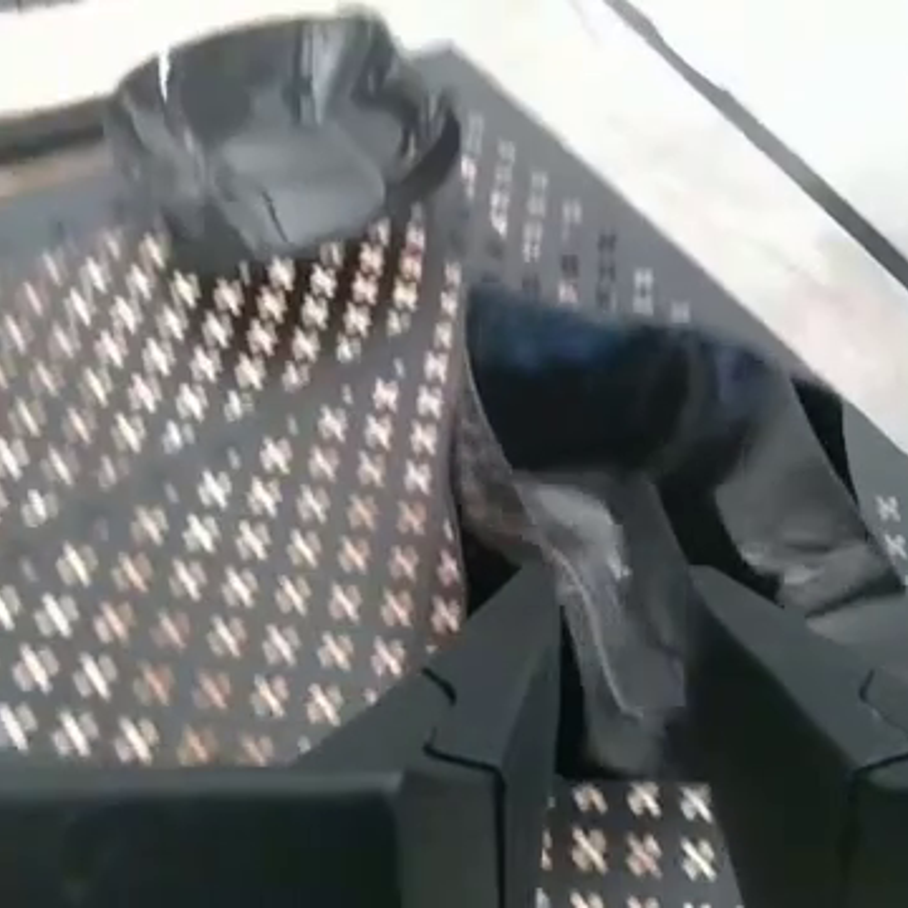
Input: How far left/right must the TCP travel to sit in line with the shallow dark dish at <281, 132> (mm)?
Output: left 84
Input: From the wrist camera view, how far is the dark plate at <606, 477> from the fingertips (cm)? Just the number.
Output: 8.9
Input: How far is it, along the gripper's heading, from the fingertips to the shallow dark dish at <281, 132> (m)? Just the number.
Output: 0.150
